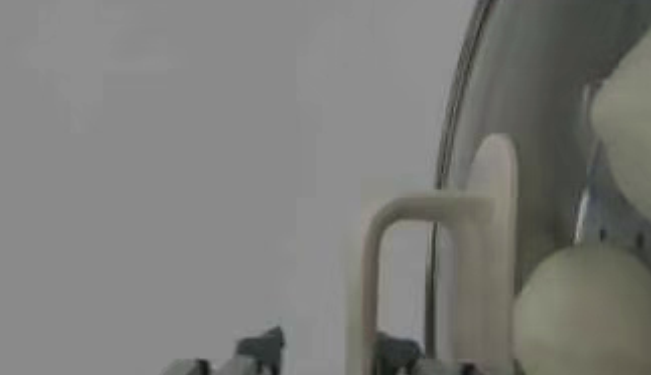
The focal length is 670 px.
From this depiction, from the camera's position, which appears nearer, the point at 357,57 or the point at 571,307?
the point at 571,307

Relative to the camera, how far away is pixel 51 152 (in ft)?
1.699

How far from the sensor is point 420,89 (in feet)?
1.733

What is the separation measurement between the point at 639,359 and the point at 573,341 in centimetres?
2.3

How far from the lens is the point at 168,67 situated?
52.2cm

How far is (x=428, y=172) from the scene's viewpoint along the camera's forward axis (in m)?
0.533

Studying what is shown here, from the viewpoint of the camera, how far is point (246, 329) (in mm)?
526

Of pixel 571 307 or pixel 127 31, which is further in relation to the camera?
pixel 127 31

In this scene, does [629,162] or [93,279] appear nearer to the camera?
[629,162]

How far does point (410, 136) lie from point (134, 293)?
0.252 m

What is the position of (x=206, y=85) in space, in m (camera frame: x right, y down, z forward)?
(-0.095, -0.081, 0.524)

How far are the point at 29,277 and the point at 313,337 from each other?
0.230m

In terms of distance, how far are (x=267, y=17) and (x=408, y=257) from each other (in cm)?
22.3

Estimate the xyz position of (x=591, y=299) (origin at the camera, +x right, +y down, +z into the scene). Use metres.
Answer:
(0.101, 0.043, 0.257)

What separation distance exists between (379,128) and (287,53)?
95 mm

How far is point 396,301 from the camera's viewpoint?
0.545 m

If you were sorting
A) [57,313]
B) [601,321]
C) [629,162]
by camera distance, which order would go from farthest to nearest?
[57,313] → [601,321] → [629,162]

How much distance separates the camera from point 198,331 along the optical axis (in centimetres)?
52.3

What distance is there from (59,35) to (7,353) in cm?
25.5

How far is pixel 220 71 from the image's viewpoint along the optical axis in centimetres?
52.5

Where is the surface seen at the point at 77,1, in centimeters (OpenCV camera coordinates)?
(-19.8, -14.8, 51.8)

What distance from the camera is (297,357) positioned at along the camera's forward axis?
52.9 cm

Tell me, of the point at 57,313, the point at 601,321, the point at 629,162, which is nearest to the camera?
the point at 629,162
